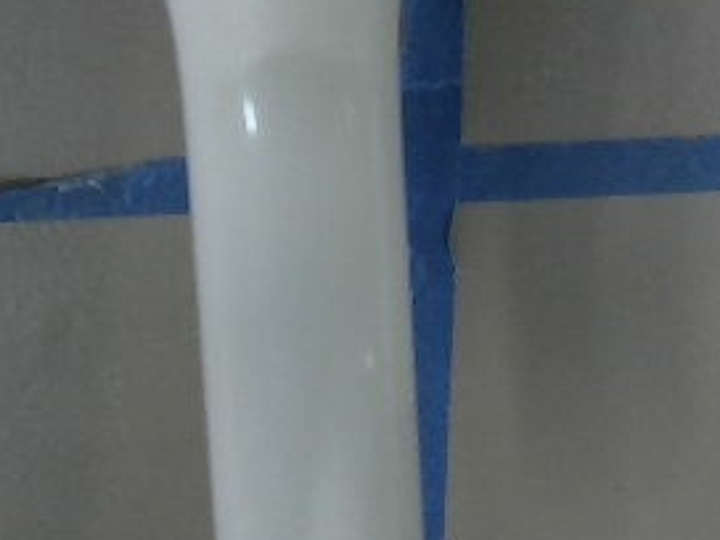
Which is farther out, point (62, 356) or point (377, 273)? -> point (62, 356)
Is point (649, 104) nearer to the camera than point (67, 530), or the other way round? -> point (649, 104)
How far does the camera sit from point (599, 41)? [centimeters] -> 18.5
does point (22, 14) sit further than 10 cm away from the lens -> Yes.
